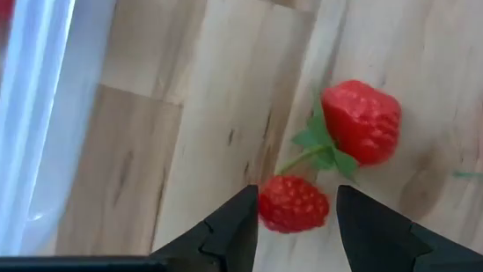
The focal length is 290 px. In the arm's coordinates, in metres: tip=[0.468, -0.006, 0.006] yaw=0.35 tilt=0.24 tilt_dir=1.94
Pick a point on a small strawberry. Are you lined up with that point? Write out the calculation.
Small strawberry: pixel (293, 203)
Spot straight below the gripper: (303, 197)
Offset right in the image ~ -0.004 m
Offset up in the image ~ -0.002 m
Image right, in the arm's axes = (cos(yaw), sin(yaw)) = (cos(0.35), sin(0.35)) = (0.939, 0.343)
Image up, in the arm's axes = (-sin(yaw), cos(yaw)) = (-0.343, 0.939)
Move = offset right * image right + offset up * image up = -0.004 * (0.939, 0.343) + (-0.002) * (-0.343, 0.939) = (-0.003, -0.003) m
Goal = tip + move = (0.468, -0.006) + (-0.003, -0.003) = (0.465, -0.009) m
Length of the move = sqrt((-0.003)**2 + (-0.003)**2) = 0.004 m
Lined up (within 0.02 m)? 0.004 < 0.02, so yes
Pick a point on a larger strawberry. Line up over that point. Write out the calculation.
Larger strawberry: pixel (362, 121)
Spot straight below the gripper: (303, 197)
Offset right in the image ~ 0.020 m
Offset up in the image ~ 0.030 m
Image right, in the arm's axes = (cos(yaw), sin(yaw)) = (cos(0.35), sin(0.35)) = (0.939, 0.343)
Image up, in the arm's axes = (-sin(yaw), cos(yaw)) = (-0.343, 0.939)
Move = offset right * image right + offset up * image up = 0.020 * (0.939, 0.343) + 0.030 * (-0.343, 0.939) = (0.008, 0.035) m
Goal = tip + move = (0.468, -0.006) + (0.008, 0.035) = (0.476, 0.029) m
Length of the move = sqrt(0.008**2 + 0.035**2) = 0.036 m
Already lined up (within 0.02 m)? 0.036 >= 0.02, so no
